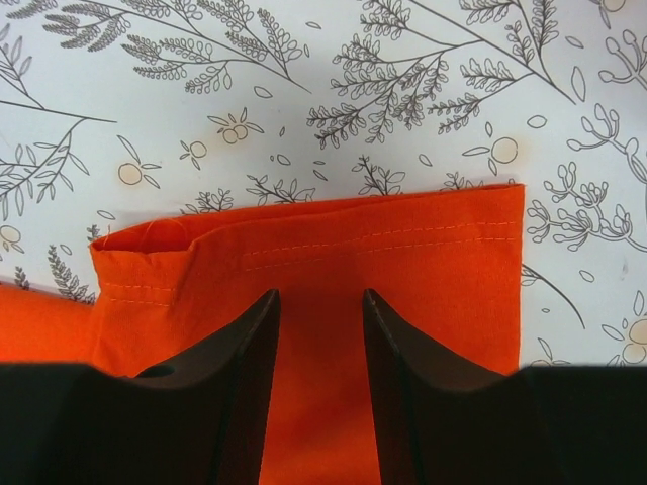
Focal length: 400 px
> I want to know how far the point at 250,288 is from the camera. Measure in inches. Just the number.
5.8
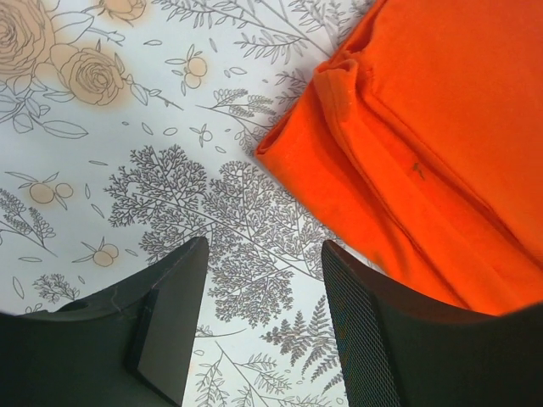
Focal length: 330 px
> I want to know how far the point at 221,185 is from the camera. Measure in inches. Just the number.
7.8
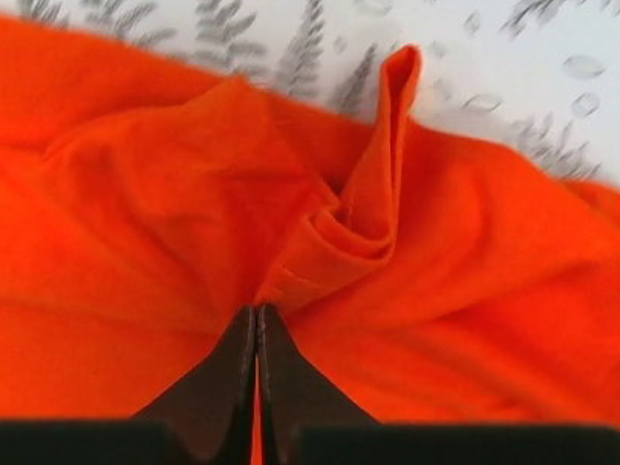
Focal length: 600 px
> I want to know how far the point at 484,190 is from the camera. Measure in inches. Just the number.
7.1
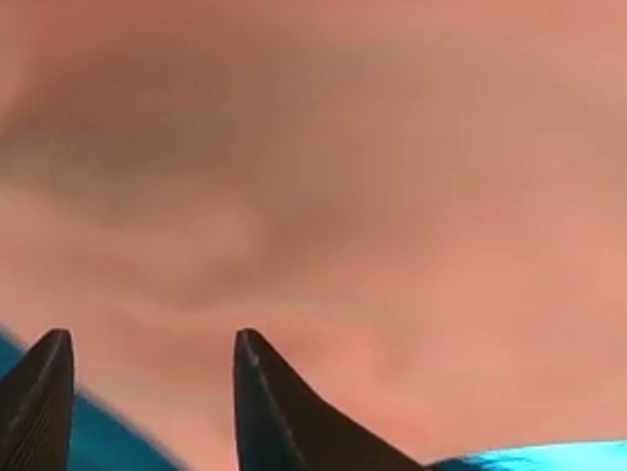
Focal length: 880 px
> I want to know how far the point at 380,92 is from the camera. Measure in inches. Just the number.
5.5
